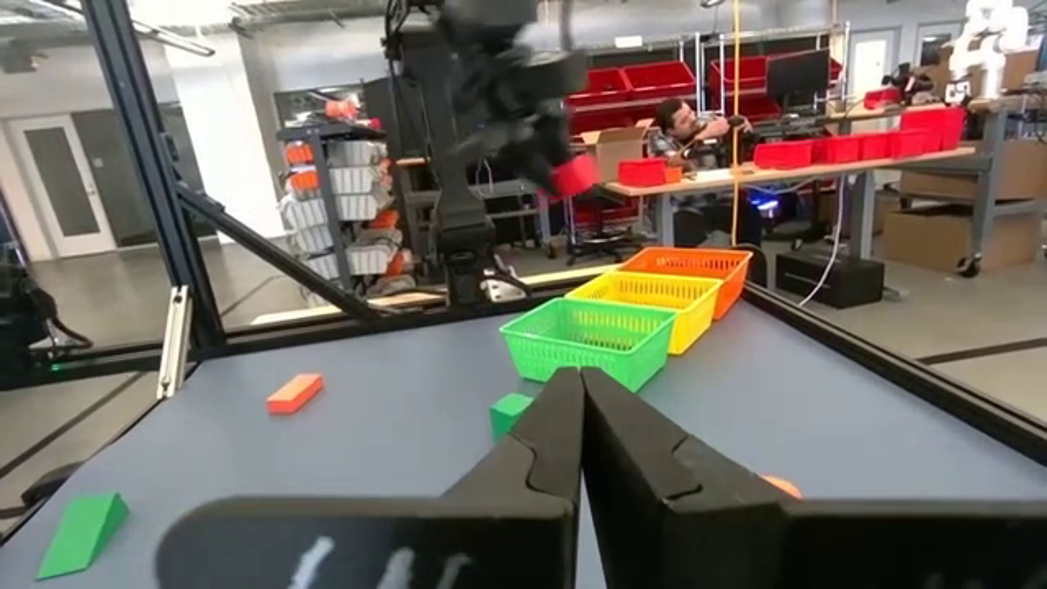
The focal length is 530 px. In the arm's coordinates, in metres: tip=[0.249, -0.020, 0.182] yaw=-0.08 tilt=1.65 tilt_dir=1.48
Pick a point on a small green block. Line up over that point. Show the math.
Small green block: at (95, 514)
Where the gripper would land: below the image
Offset right in the image: about -0.332 m
Offset up in the image: about 0.211 m
Image right, in the arm's axes = (cos(yaw), sin(yaw)) = (cos(-0.08), sin(-0.08)) = (0.997, -0.080)
Image up, in the arm's axes = (-sin(yaw), cos(yaw)) = (0.080, 0.997)
Move = offset right * image right + offset up * image up = -0.332 * (0.997, -0.080) + 0.211 * (0.080, 0.997) = (-0.314, 0.237) m
Target = tip + move = (0.249, -0.020) + (-0.314, 0.237) = (-0.065, 0.217) m
Length of the move = sqrt((-0.314)^2 + 0.237^2) = 0.393 m
Lined up already (within 0.02 m)? 0.393 >= 0.02, so no
